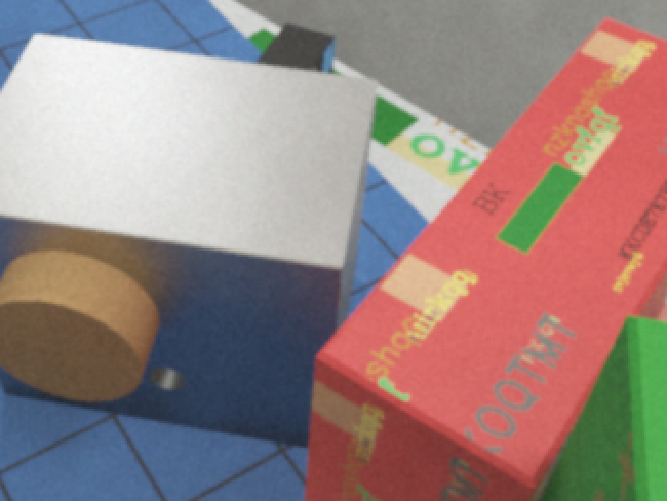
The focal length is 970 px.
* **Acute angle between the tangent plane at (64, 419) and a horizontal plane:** 0 degrees
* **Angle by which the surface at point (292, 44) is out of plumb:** 90 degrees
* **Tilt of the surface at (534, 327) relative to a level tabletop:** 0 degrees
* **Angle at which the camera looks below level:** 49 degrees
